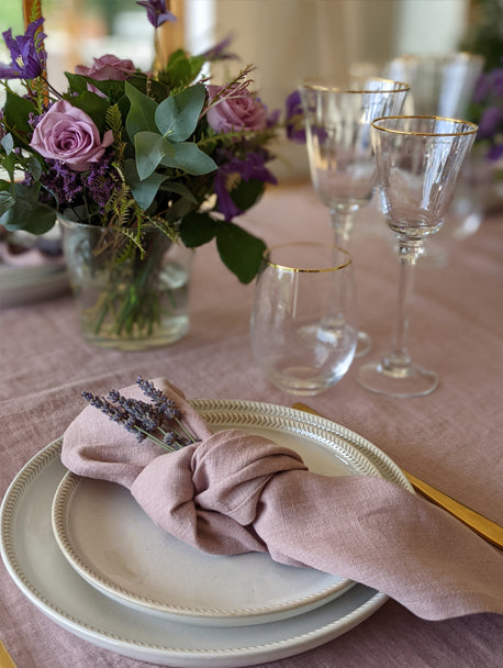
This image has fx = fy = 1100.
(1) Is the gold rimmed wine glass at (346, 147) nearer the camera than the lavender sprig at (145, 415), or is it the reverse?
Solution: Comparing the gold rimmed wine glass at (346, 147) and the lavender sprig at (145, 415), the smaller distance from the camera belongs to the lavender sprig.
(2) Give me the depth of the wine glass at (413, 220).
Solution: From the lens, the wine glass at (413, 220) is about 74.4 centimeters away.
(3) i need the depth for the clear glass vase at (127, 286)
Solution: The camera depth at the clear glass vase at (127, 286) is 83.1 centimeters.
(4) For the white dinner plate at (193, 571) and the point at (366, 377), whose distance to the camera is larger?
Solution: Between the point at (366, 377) and the white dinner plate at (193, 571), the one that lies farther from the camera is the point at (366, 377).
